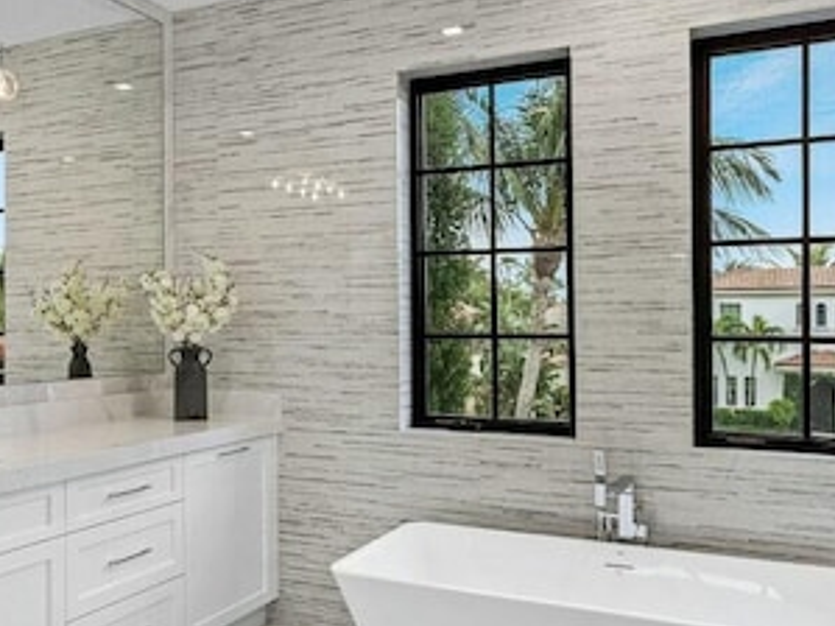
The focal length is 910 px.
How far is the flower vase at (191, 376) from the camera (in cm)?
381.4
